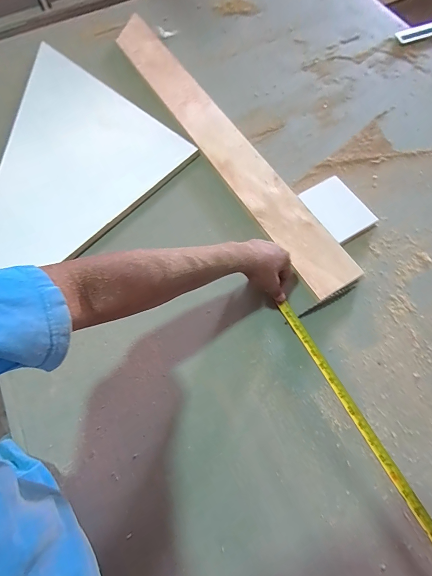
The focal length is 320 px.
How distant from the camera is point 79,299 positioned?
33.9cm

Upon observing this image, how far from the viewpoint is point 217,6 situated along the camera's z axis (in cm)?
98.9

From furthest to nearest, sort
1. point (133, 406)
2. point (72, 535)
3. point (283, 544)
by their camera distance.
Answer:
point (133, 406), point (283, 544), point (72, 535)

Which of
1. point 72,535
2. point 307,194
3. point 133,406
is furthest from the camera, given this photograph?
point 307,194

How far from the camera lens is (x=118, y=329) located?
0.57 metres

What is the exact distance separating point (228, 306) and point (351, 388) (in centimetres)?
24.8

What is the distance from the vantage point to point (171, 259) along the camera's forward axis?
1.324ft

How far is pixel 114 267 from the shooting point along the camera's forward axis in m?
0.36

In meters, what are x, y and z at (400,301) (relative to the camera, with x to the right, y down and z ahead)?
(0.339, 0.025, 0.590)

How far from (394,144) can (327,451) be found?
0.69 meters

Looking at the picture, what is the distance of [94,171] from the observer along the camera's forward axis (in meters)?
0.80

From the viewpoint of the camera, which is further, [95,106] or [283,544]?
[95,106]

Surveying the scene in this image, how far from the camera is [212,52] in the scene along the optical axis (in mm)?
898

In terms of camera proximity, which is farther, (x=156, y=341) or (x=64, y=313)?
(x=156, y=341)

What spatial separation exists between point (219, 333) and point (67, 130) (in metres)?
0.62

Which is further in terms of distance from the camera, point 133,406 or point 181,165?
point 181,165

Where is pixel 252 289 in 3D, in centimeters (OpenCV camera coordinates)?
(6.8, 0.2, 59.8)

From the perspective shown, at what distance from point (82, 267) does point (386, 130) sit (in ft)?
2.57

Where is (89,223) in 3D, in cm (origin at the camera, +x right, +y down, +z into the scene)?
(-34.0, -17.4, 86.5)

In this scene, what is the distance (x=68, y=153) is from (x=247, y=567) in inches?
34.95

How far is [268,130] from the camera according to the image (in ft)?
2.54

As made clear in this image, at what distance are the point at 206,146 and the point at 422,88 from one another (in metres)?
0.60

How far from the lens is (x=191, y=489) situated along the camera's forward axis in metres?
0.47
